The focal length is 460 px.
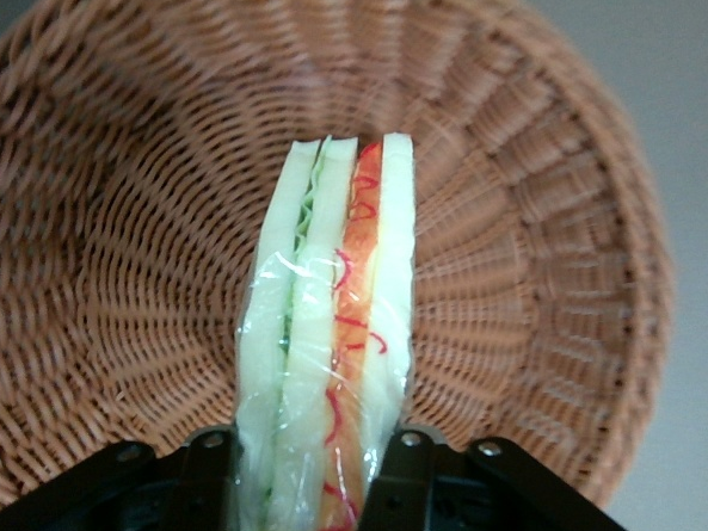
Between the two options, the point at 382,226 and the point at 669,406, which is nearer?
the point at 382,226

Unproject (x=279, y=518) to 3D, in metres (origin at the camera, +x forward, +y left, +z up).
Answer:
(0.117, 0.019, -0.064)

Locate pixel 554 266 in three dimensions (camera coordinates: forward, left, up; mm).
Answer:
(208, -92, -1)

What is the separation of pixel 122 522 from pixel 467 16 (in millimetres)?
184

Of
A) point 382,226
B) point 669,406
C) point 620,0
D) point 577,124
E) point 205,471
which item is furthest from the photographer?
point 669,406

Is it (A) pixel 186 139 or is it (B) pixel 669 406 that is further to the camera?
(B) pixel 669 406

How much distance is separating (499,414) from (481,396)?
0.012 meters

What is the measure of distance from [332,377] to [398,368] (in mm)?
18

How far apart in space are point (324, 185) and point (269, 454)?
0.273 ft

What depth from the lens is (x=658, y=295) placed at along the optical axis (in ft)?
0.576

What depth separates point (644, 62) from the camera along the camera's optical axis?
22.2 centimetres

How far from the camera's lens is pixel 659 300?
17.6cm

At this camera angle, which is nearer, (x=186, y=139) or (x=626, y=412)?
(x=626, y=412)

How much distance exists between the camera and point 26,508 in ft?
0.312

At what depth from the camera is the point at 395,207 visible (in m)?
0.148

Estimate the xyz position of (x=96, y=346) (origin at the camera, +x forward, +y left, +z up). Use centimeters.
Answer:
(23.1, 12.7, -4.0)

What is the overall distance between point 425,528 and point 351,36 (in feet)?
0.582

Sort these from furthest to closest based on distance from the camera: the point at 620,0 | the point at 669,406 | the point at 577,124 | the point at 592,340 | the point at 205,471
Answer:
the point at 669,406
the point at 620,0
the point at 592,340
the point at 577,124
the point at 205,471

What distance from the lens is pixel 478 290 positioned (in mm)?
224

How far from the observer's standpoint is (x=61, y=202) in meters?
0.209

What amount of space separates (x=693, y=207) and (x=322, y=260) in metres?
0.207

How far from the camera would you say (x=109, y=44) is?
17.4 cm

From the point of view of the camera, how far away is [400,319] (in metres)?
0.133
